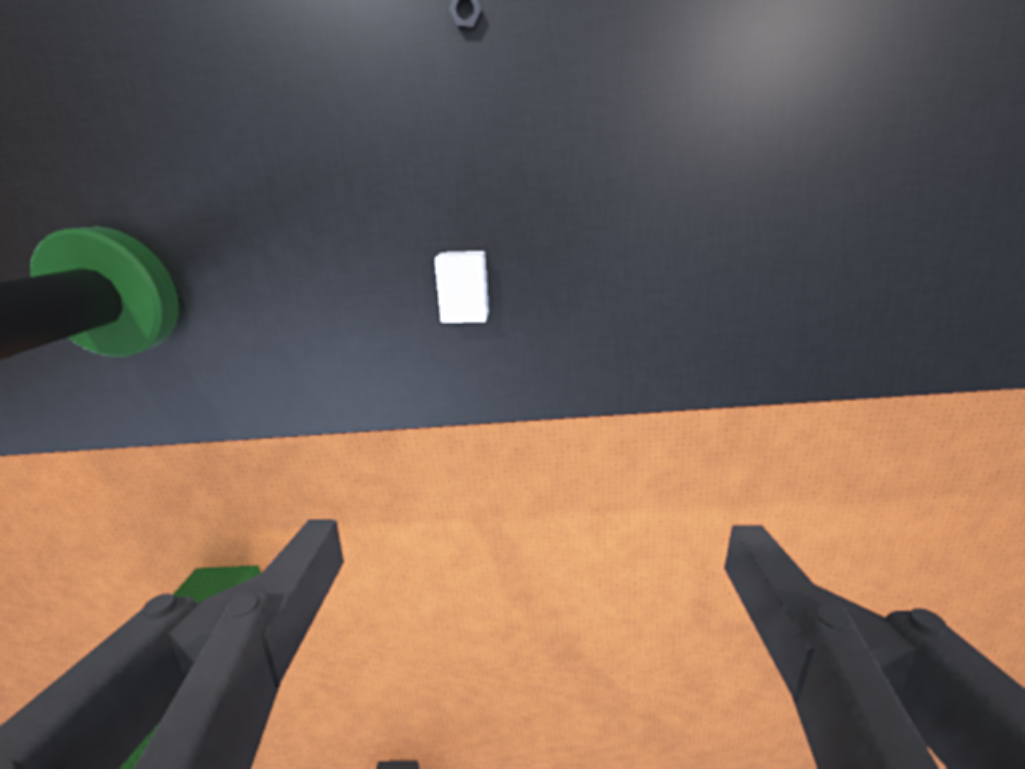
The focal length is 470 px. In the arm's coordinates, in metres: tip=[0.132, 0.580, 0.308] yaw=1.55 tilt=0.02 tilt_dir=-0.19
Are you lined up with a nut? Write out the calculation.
Nut: pixel (471, 20)
Going straight down, the gripper lands at: (532, 304)
Offset right in the picture ≈ -0.034 m
Offset up in the picture ≈ 0.165 m
Picture right, in the arm's axes = (cos(yaw), sin(yaw)) = (cos(1.55), sin(1.55)) = (0.021, 1.000)
Picture up, in the arm's axes = (-sin(yaw), cos(yaw)) = (-1.000, 0.021)
Move = offset right · picture right + offset up · picture up = -0.034 · (0.021, 1.000) + 0.165 · (-1.000, 0.021) = (-0.166, -0.031) m
New position = tip + move = (0.132, 0.580) + (-0.166, -0.031) = (-0.034, 0.549) m
Distance to move = √((-0.166)² + (-0.031)²) = 0.169 m
Lined up (within 0.02 m)? 0.169 ≥ 0.02, so no
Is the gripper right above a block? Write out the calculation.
Block: pixel (462, 285)
Going straight down, the gripper lands at: (532, 304)
Offset right in the picture ≈ -0.046 m
Offset up in the picture ≈ 0.018 m
Picture right, in the arm's axes = (cos(yaw), sin(yaw)) = (cos(1.55), sin(1.55)) = (0.021, 1.000)
Picture up, in the arm's axes = (-sin(yaw), cos(yaw)) = (-1.000, 0.021)
Move = offset right · picture right + offset up · picture up = -0.046 · (0.021, 1.000) + 0.018 · (-1.000, 0.021) = (-0.019, -0.046) m
New position = tip + move = (0.132, 0.580) + (-0.019, -0.046) = (0.113, 0.534) m
Distance to move = √((-0.019)² + (-0.046)²) = 0.050 m
Lined up (within 0.02 m)? 0.050 ≥ 0.02, so no
